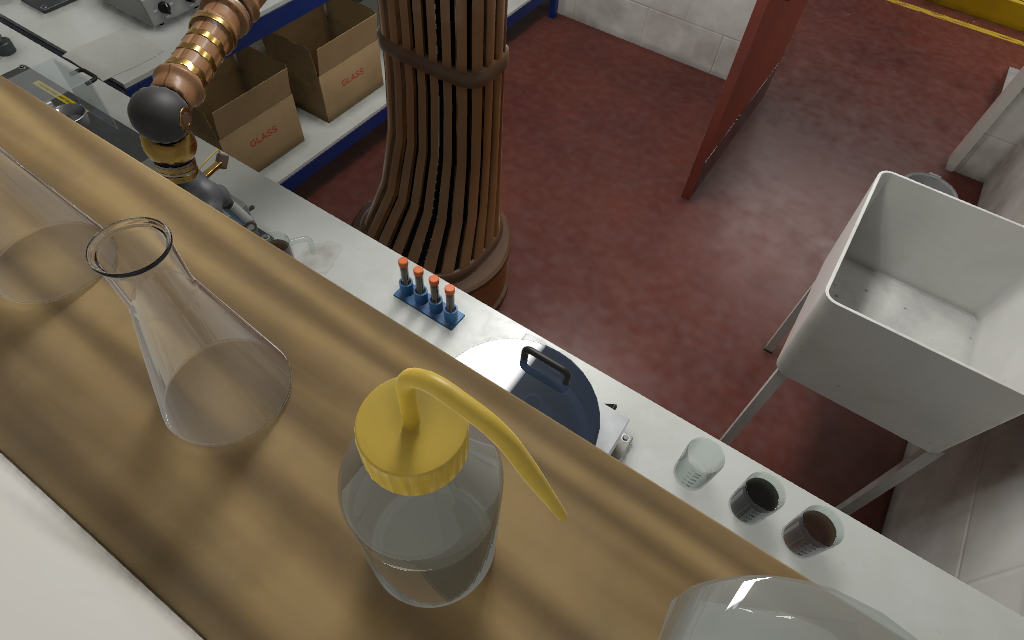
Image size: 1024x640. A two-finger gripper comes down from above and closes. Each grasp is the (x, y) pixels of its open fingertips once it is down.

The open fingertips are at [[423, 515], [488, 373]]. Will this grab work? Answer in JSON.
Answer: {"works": true}

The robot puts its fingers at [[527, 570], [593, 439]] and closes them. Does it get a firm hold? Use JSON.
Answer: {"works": false, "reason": "off_balance"}

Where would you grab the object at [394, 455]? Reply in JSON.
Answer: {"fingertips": [[410, 507], [479, 365]]}

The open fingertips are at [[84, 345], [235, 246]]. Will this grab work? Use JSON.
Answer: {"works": true}

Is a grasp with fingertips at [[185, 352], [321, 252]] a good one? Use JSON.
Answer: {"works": false, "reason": "misses"}

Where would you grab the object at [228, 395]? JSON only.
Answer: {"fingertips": [[106, 329], [221, 271]]}

